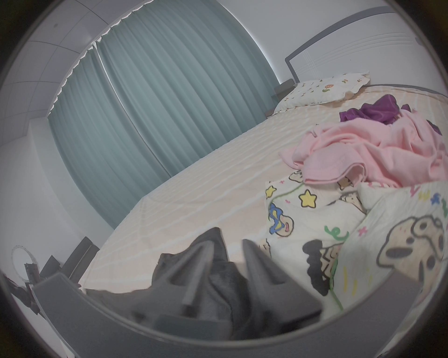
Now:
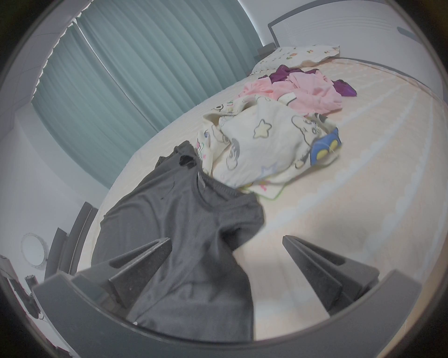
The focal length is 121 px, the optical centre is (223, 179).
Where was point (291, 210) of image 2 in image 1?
out of view
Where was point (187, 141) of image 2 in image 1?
[218, 234]
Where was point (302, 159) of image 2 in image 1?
out of view
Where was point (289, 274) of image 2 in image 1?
out of view
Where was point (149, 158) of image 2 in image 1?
[151, 227]
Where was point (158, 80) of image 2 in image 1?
[173, 121]
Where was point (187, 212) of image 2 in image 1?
out of view
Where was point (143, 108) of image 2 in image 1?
[156, 149]
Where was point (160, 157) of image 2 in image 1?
[164, 257]
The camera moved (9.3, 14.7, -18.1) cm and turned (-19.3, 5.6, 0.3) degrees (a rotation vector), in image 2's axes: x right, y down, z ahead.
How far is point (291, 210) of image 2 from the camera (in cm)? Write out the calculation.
Same point in image 1: out of view, so can't triangulate
Estimated depth ≈ 11.8 cm
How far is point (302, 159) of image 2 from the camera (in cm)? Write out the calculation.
Same point in image 1: out of view, so can't triangulate
Estimated depth ≈ 11.1 cm
